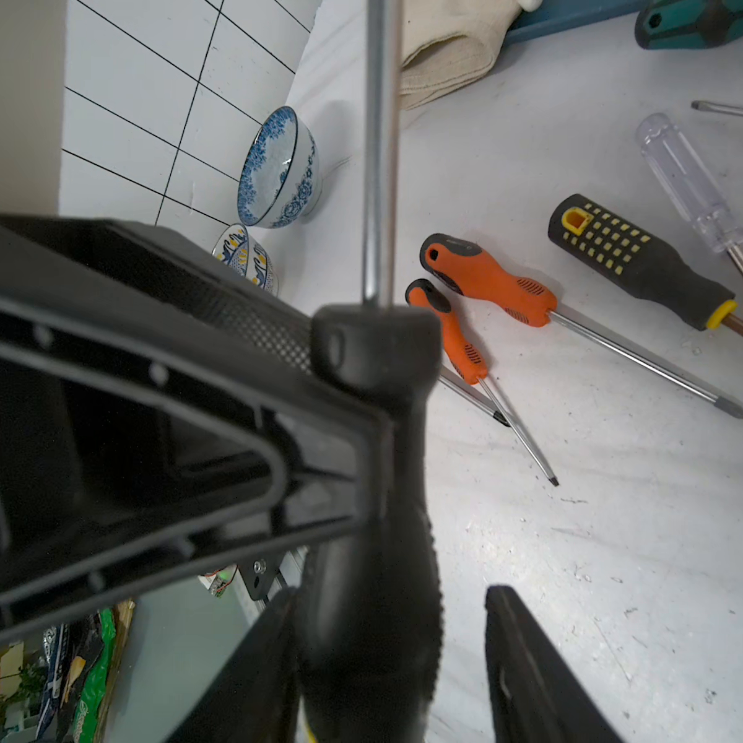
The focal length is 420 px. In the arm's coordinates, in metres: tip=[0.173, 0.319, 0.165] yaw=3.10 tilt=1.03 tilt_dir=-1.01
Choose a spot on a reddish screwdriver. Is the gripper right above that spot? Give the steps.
Reddish screwdriver: at (474, 360)
Where the gripper would land: (612, 564)
Gap right in the picture: about -0.063 m
Gap up in the picture: about 0.108 m
Picture right, in the arm's axes = (cos(yaw), sin(yaw)) = (cos(3.10), sin(3.10)) = (-0.999, 0.042)
Picture up, in the arm's axes = (-sin(yaw), cos(yaw)) = (-0.042, -0.999)
Move = gap right * picture right + gap up * picture up = -0.063 * (-0.999, 0.042) + 0.108 * (-0.042, -0.999) = (0.058, -0.111) m
New position = tip + move = (0.173, 0.319) + (0.058, -0.111) = (0.231, 0.208) m
Distance to move = sqrt(0.058^2 + (-0.111)^2) = 0.125 m
Lined up (within 0.02 m)? 0.125 >= 0.02, so no
